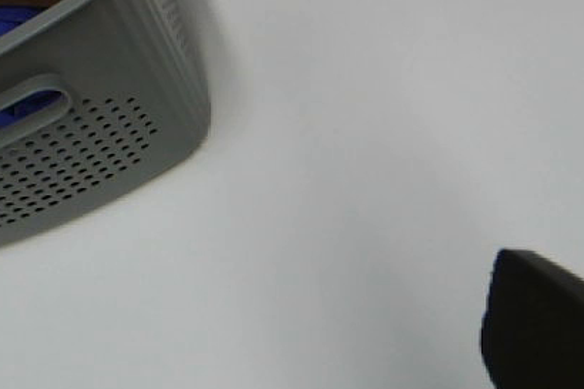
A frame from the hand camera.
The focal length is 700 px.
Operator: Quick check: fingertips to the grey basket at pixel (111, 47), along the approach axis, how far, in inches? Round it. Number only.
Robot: 10
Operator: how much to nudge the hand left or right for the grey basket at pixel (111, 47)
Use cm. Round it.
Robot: left by 4
